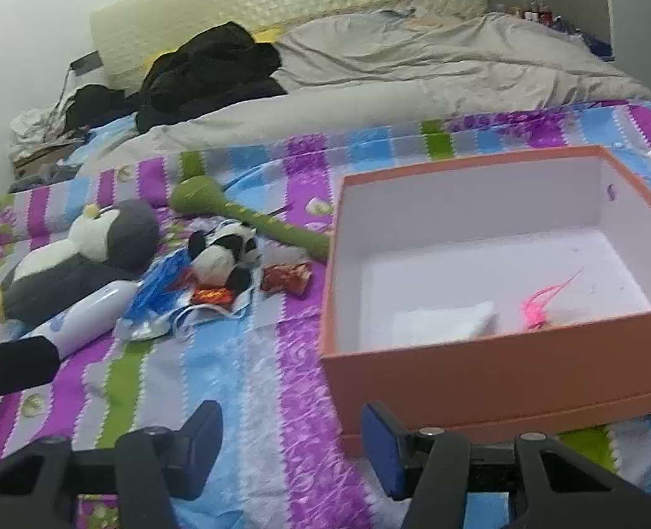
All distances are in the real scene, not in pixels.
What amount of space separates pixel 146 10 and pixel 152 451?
2256mm

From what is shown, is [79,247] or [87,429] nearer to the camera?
[87,429]

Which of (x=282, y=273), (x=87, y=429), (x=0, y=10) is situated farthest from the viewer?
(x=0, y=10)

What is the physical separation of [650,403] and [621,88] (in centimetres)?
85.5

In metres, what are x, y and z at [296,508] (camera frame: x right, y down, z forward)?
(-0.022, 0.204, 0.350)

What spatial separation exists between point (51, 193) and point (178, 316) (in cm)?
63.0

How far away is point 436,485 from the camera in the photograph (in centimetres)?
7.1

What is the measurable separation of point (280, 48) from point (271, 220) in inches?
32.21

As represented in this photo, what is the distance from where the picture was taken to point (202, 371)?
1.615ft

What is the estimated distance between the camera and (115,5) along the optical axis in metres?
1.794

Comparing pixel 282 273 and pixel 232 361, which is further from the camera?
pixel 282 273

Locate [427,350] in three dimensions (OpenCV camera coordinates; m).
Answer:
(0.067, 0.055, 0.296)

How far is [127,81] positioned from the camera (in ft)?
6.458

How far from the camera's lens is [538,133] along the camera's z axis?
2.561 ft

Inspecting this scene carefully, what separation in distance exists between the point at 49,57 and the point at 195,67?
135.9 centimetres

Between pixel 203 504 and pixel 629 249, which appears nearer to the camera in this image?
pixel 203 504

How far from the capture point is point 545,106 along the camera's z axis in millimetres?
828

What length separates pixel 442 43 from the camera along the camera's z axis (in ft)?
3.710

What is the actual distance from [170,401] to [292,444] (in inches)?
6.39

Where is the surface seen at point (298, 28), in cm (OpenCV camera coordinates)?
(-6.9, -71.3, 127.0)

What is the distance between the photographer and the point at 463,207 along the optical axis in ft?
1.851

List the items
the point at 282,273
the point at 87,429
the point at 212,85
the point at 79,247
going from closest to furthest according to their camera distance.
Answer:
the point at 87,429 → the point at 282,273 → the point at 79,247 → the point at 212,85

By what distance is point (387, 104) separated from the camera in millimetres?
861
